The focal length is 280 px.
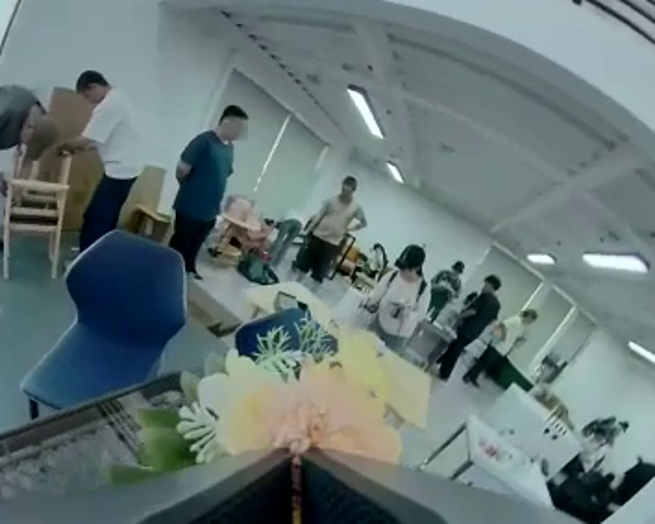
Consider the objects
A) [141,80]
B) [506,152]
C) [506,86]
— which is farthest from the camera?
[506,152]

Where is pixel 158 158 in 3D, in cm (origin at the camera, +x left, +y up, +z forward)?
(194.1, 128.6, 294.6)

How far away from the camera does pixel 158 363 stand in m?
0.902

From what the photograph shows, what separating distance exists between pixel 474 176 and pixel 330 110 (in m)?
2.591

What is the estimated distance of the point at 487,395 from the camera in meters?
4.377

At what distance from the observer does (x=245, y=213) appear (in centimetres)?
383.0

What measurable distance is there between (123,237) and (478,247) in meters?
5.636

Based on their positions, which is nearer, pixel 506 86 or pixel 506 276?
pixel 506 86

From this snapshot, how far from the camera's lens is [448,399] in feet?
11.386

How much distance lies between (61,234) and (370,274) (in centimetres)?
499.1

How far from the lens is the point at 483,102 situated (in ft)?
7.279

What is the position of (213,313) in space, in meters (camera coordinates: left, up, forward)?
(1.071, -0.466, 2.463)

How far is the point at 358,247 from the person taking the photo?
5.691 m

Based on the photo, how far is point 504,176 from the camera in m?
3.299

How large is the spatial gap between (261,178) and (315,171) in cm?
137.9

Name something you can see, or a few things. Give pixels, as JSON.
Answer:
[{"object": "blooms", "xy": [295, 406]}]

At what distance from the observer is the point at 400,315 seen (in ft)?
6.563

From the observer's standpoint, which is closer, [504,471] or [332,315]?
[504,471]
